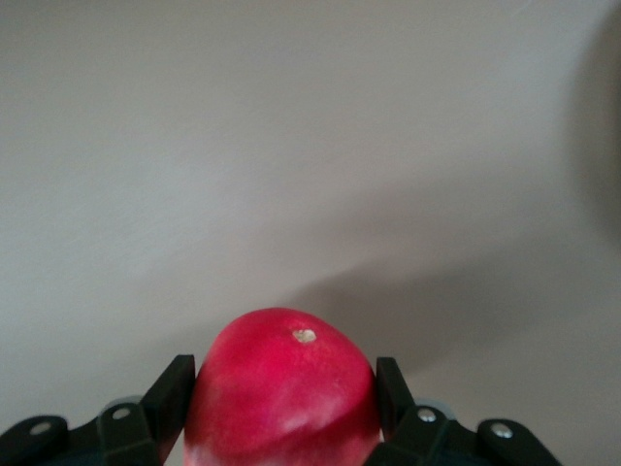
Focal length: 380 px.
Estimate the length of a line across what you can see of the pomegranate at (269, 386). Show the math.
Physical size ≈ 6.7 cm
Opposite edges: (195, 386), (374, 386)
Size in pixels = 374 − 195 = 179 px
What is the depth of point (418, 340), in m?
0.255
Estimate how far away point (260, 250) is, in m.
0.253
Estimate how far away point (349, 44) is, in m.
0.239
